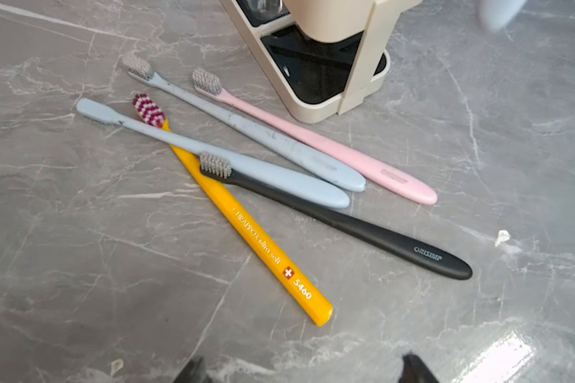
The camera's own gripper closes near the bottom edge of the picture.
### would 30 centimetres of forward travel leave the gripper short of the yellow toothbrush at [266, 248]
Nope

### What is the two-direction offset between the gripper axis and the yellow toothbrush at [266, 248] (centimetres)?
Left by 2.5 centimetres and down by 4.8 centimetres

